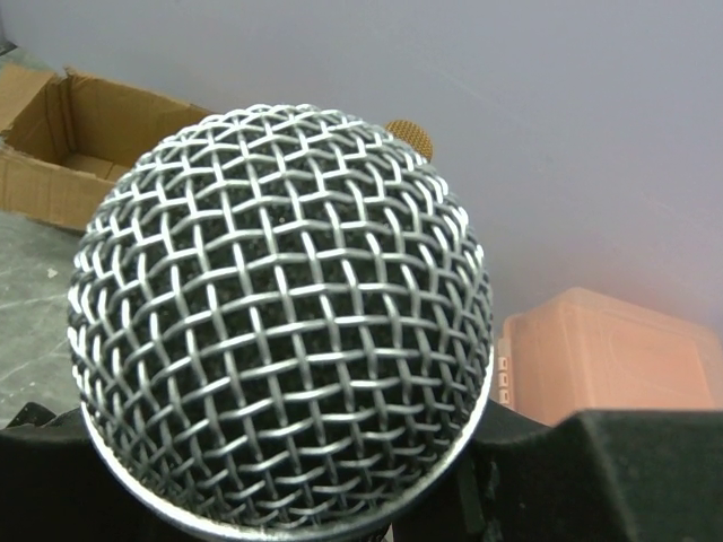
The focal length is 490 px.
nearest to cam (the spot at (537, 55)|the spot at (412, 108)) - the spot at (537, 55)
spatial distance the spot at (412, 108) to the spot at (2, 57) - 64.0 cm
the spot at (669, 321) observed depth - 55.7 cm
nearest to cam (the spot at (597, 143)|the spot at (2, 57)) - the spot at (597, 143)
